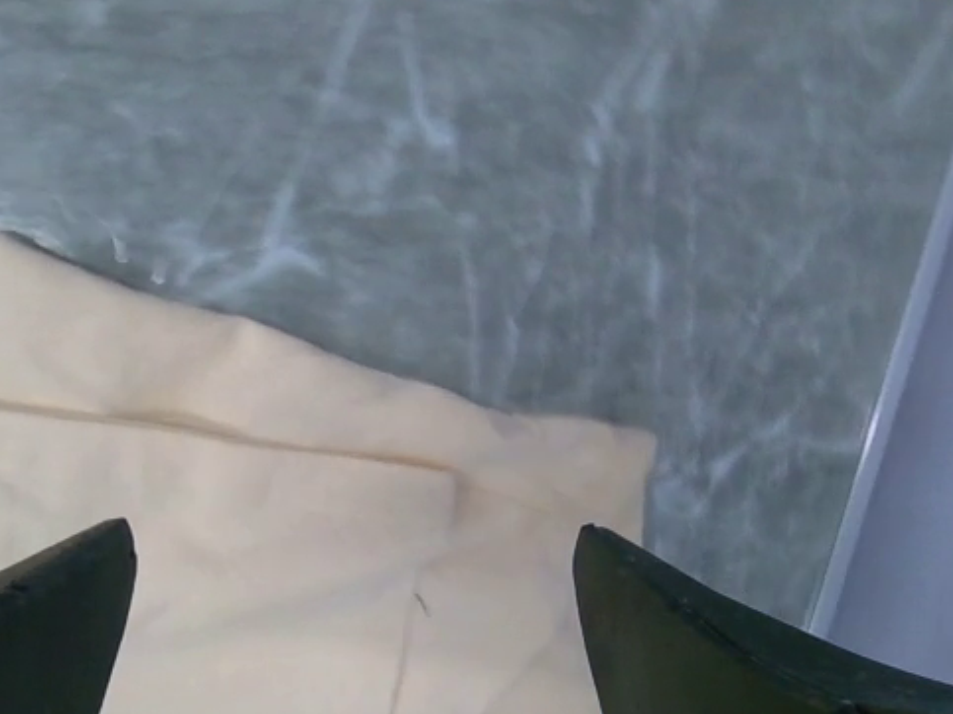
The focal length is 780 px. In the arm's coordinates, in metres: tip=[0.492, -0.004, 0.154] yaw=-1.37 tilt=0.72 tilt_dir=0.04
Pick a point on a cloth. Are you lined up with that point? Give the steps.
Cloth: at (352, 689)
Where the gripper would land, going straight down: (317, 438)
Error right in the picture ≈ 0.012 m
Error up in the picture ≈ -0.097 m
Picture right, in the arm's axes = (cos(yaw), sin(yaw)) = (cos(-1.37), sin(-1.37)) = (0.199, -0.980)
Picture up, in the arm's axes = (-sin(yaw), cos(yaw)) = (0.980, 0.199)
Move = error right × picture right + error up × picture up = 0.012 × (0.199, -0.980) + (-0.097) × (0.980, 0.199) = (-0.093, -0.031) m
Target = tip + move = (0.492, -0.004) + (-0.093, -0.031) = (0.399, -0.035) m
Length of the move = √((-0.093)² + (-0.031)²) = 0.098 m
Lined up (within 0.02 m)? 0.098 ≥ 0.02, so no
